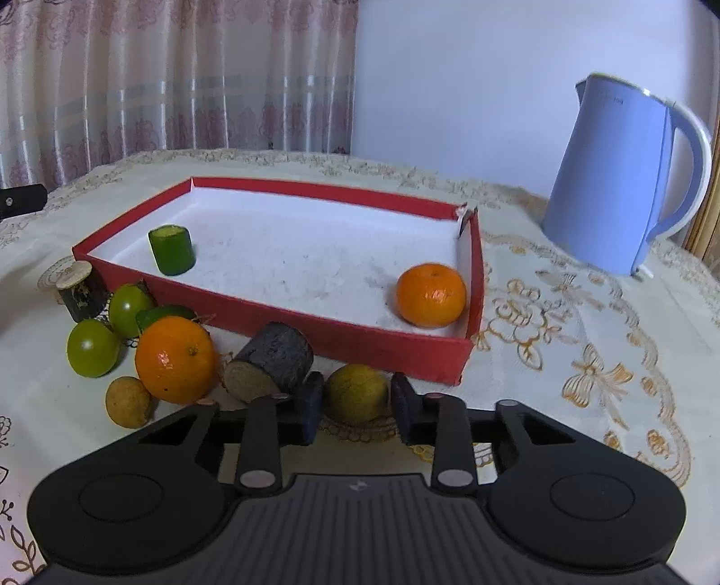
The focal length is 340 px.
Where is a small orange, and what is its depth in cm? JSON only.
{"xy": [430, 295], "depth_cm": 19.9}
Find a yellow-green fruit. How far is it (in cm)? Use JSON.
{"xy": [358, 393], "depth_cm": 13.2}
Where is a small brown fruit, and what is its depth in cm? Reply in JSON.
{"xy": [128, 402], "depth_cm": 13.1}
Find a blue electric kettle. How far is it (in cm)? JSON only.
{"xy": [626, 180], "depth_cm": 26.7}
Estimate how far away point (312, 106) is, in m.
1.115
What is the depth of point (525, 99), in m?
0.765
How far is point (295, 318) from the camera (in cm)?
16.9
